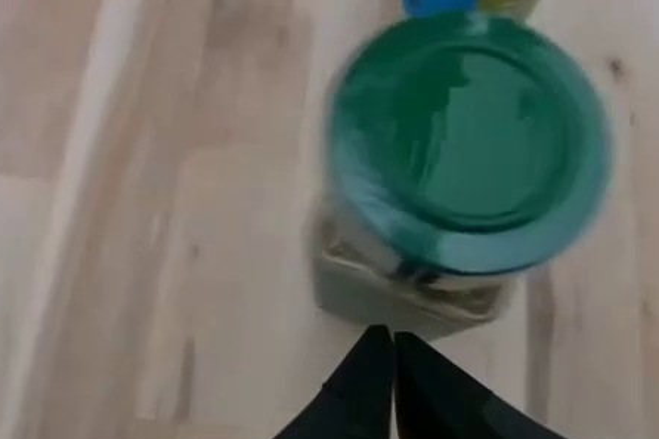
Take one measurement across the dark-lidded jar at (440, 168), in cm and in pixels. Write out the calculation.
True size ≈ 4.3 cm
Edges: (325, 154), (603, 189)
Size in the image = √((603 - 325)² + (189 - 154)²) = 280 px
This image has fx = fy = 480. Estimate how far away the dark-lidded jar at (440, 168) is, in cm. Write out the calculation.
Distance = focal length · true size / size in the image = 480 · 4.3 / 280 = 7.4 cm
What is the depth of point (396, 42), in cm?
7.6
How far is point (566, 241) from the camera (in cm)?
7.1
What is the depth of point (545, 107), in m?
0.075
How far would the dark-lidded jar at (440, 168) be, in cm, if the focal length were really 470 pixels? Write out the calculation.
Distance = focal length · true size / size in the image = 470 · 4.3 / 280 = 7.2 cm
